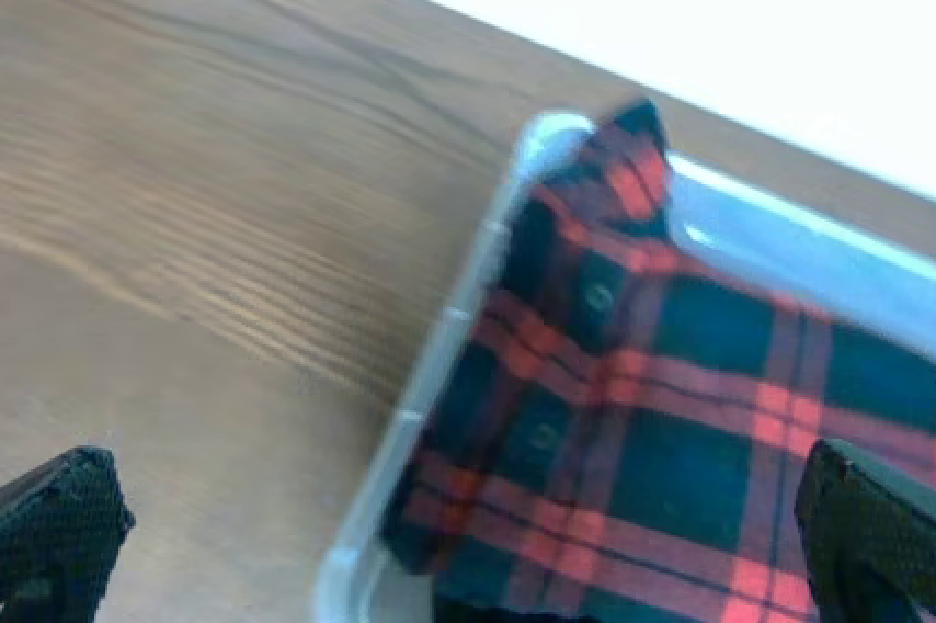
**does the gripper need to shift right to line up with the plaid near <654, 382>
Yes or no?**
Yes

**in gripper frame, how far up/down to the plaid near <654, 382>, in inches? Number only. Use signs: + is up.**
-5.1

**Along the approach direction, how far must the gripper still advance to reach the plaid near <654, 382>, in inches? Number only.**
7.3

